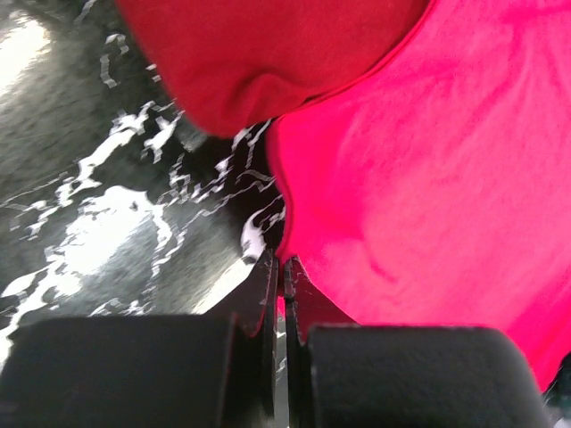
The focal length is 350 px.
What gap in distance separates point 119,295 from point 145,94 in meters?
0.11

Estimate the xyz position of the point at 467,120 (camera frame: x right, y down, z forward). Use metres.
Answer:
(0.142, -0.076, 0.270)

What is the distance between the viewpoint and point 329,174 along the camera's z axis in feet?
0.73

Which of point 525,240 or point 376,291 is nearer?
point 376,291

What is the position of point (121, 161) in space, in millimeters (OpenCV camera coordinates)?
(-84, -28, 177)

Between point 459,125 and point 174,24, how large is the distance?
0.22 metres

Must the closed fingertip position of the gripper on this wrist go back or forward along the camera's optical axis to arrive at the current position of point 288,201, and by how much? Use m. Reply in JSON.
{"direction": "forward", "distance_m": 0.060}

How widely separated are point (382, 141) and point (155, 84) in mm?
148

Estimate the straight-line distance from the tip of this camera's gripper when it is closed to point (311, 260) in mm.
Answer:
83

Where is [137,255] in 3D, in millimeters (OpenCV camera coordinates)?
(-85, 22, 197)

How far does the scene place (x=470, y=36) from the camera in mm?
216

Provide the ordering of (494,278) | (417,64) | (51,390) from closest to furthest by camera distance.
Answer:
(51,390)
(417,64)
(494,278)

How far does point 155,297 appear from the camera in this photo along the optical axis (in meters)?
0.21

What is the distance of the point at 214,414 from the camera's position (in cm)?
3.4

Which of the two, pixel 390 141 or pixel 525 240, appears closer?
pixel 390 141

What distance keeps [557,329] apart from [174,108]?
1.914 feet

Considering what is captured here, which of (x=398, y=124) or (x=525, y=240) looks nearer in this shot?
(x=398, y=124)

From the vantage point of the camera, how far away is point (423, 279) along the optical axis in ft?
1.02

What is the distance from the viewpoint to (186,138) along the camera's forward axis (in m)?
0.19

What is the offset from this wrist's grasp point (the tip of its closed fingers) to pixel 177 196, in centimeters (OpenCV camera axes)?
(-5.9, -3.1, 4.6)

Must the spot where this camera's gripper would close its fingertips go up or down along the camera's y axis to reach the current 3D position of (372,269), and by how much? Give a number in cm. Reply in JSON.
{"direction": "down", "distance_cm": 2.2}

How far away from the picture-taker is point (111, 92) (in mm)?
164

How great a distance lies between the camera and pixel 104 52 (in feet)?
0.52

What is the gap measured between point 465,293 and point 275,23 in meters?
0.32

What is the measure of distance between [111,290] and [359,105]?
18.5 cm

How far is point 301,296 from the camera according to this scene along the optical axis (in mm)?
95

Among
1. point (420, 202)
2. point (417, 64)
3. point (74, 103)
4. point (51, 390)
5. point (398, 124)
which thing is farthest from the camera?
point (420, 202)
